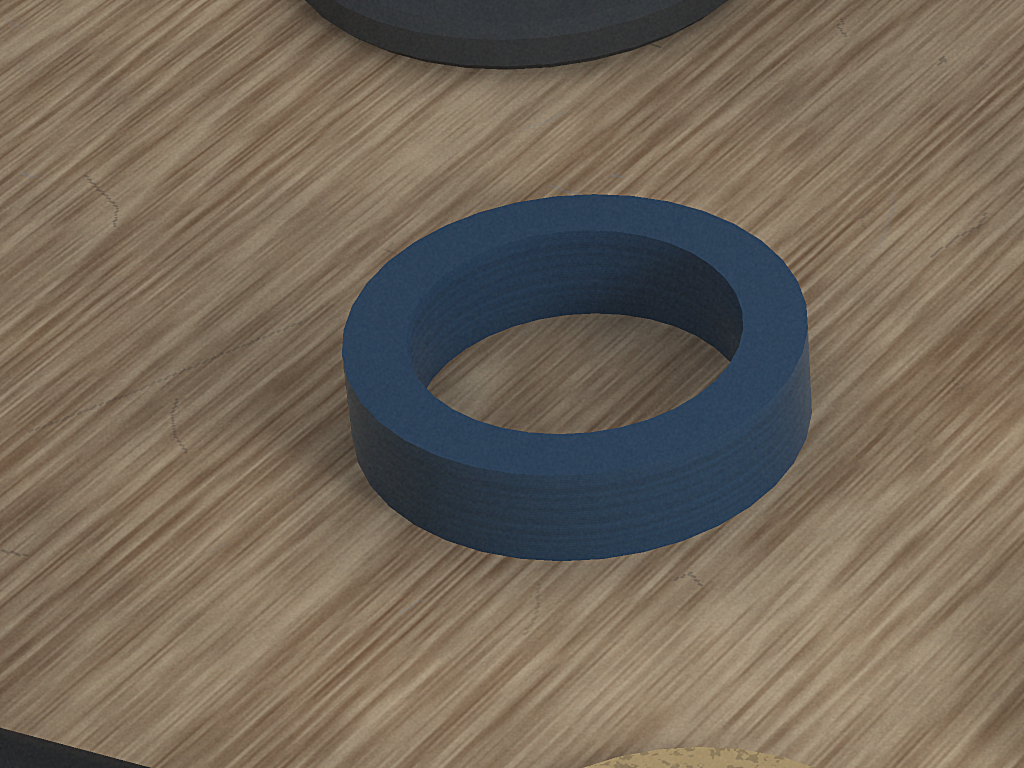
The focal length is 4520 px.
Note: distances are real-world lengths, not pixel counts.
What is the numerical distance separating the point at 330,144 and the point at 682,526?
183mm

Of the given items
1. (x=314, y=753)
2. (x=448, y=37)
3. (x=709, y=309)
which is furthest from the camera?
(x=448, y=37)

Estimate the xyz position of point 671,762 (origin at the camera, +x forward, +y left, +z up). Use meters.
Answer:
(0.928, -0.033, -0.078)

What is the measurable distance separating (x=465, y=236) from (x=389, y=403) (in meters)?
0.064

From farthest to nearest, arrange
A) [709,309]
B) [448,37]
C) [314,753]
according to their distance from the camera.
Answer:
[448,37] → [709,309] → [314,753]

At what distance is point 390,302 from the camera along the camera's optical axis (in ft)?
3.375

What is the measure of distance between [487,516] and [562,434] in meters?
0.024

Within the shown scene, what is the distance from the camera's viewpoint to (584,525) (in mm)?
982

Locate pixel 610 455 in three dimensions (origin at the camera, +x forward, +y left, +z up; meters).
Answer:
(0.978, -0.021, -0.015)

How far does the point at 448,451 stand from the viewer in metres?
0.984

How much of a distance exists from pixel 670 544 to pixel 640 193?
13.4 cm

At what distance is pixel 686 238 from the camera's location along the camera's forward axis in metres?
1.040

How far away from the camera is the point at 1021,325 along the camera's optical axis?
1043 mm

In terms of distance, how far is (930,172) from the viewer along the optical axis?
1.095 meters

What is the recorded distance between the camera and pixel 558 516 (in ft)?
3.218

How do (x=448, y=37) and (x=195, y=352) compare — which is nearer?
(x=195, y=352)

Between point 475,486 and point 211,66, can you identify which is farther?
point 211,66

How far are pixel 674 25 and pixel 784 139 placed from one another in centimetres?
5.4

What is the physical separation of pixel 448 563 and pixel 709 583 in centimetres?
5.8

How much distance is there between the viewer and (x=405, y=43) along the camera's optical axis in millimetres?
1146

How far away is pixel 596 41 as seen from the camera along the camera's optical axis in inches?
44.81

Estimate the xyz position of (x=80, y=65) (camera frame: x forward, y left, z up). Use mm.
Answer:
(1162, 111, 82)
